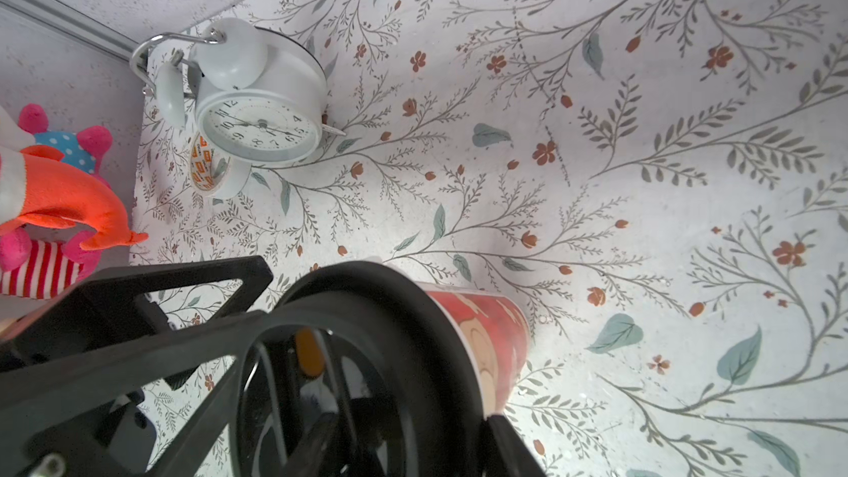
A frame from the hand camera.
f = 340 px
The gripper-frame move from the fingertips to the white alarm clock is 0.119 meters to the left, 0.077 meters up and 0.214 meters forward.
